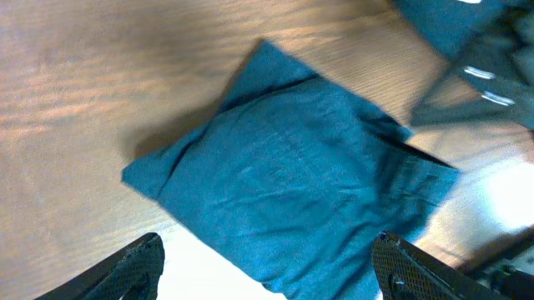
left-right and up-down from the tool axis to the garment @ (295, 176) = right 0.03 m, then down 0.10 m
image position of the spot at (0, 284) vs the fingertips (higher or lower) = lower
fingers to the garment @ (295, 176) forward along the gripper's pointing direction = 0.22 m
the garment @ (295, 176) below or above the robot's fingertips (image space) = above
